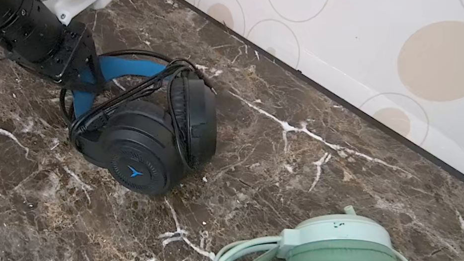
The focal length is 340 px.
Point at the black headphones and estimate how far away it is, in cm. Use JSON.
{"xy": [136, 139], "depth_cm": 34.0}
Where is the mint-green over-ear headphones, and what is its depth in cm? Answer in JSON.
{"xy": [336, 251], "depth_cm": 30.1}
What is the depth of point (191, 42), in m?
0.552
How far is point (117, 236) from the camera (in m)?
0.382
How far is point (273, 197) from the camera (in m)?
0.426
